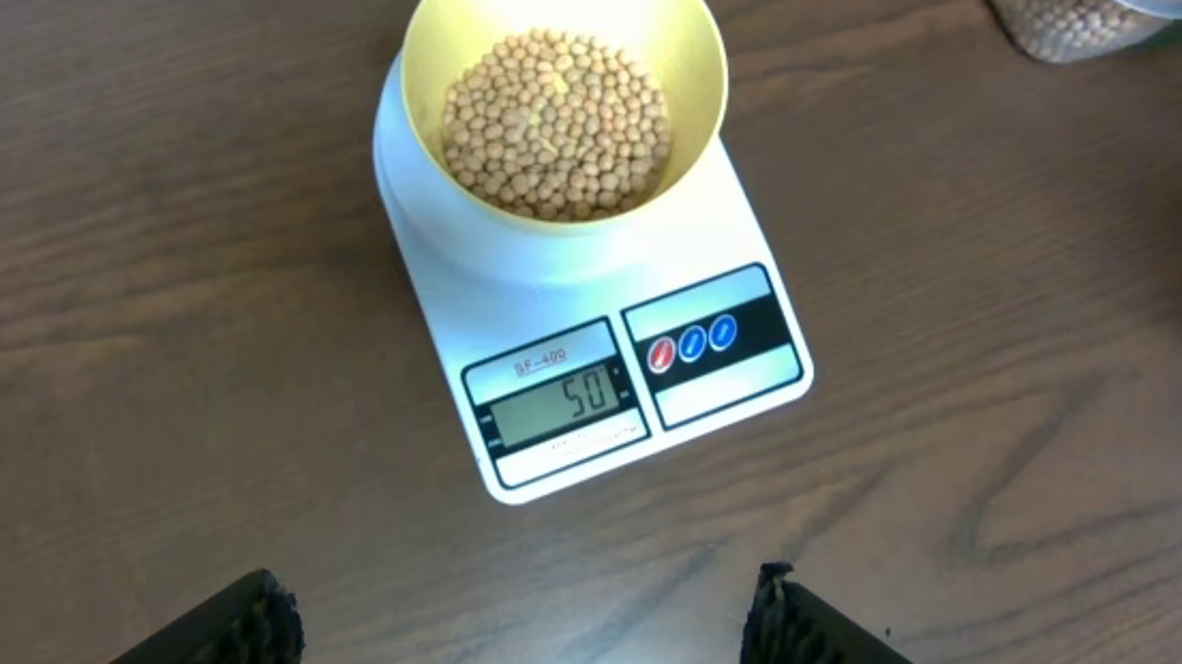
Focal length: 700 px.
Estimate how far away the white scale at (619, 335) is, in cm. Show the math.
Physical size ≈ 14.9 cm
Edge pixels: (418, 297), (735, 177)
Apparent size = √((735 − 418)² + (297 − 177)²) = 339 px
Depth = focal length × physical size ÷ apparent size = 700 × 14.9 ÷ 339 = 30.8 cm
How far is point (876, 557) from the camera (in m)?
0.30
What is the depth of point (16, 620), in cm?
29.2
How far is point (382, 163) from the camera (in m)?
0.30
